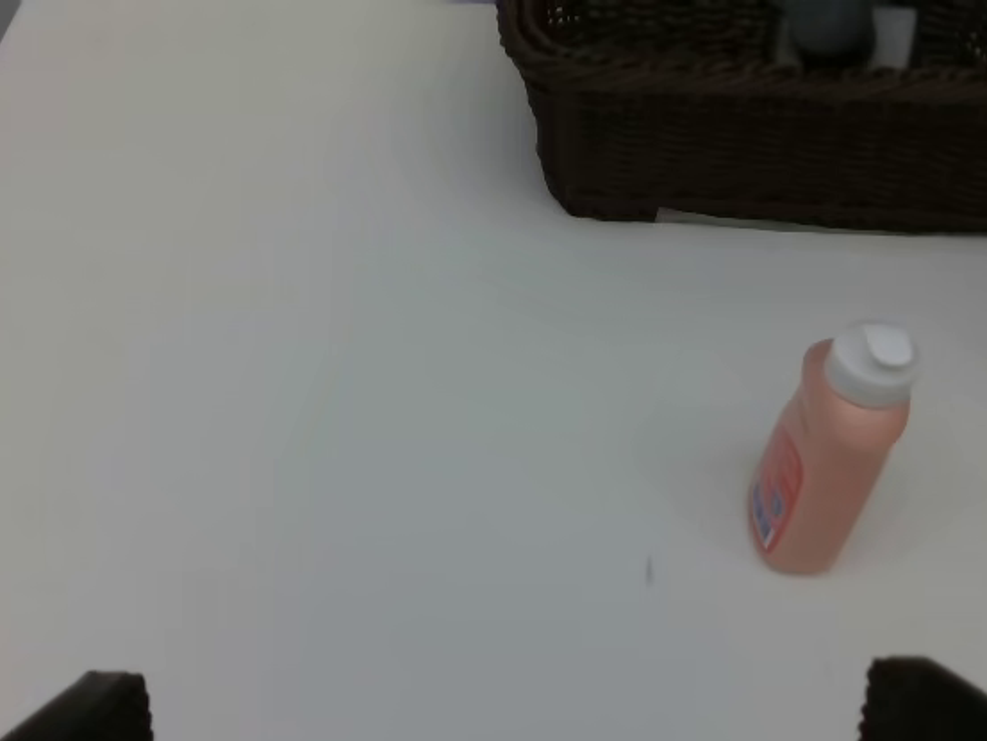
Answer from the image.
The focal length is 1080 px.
Input: What's the minimum gripper opening that fits around the pink white-capped bottle at pixel (829, 456)?
Output: Roughly 1.5 inches.
Input: Does the dark brown basket at pixel (754, 150) or the pink white-capped bottle at pixel (829, 456) sit farther from the camera?
Output: The dark brown basket is more distant.
